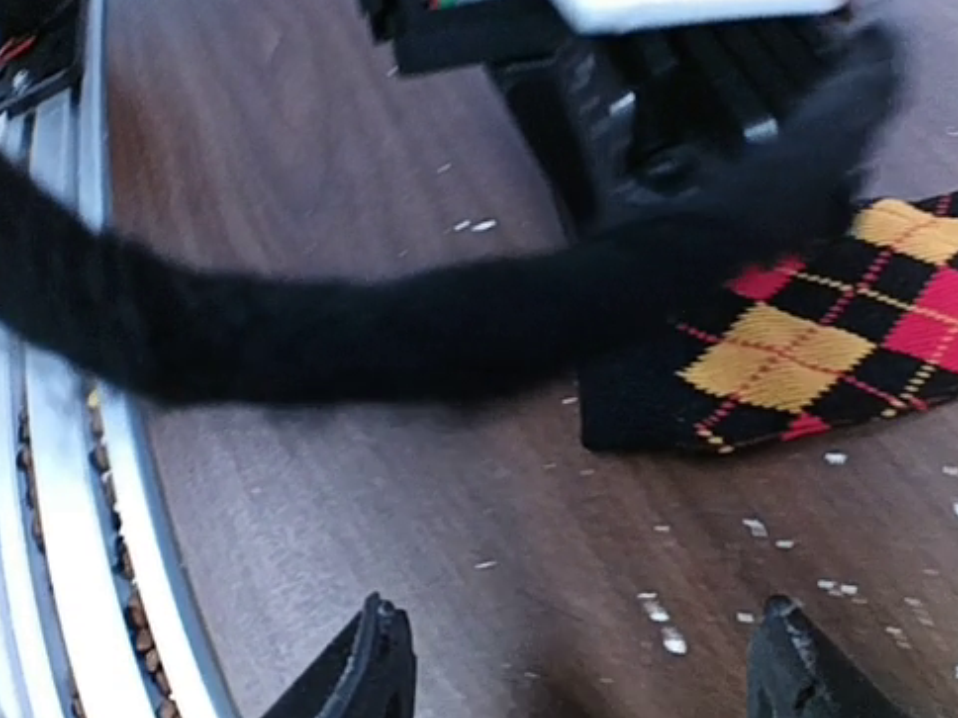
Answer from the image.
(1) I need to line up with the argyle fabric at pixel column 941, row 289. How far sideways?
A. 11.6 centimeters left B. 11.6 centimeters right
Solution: B.
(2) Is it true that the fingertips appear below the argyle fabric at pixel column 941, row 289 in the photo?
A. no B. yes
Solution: B.
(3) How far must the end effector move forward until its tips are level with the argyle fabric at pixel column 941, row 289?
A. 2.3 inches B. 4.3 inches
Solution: B.
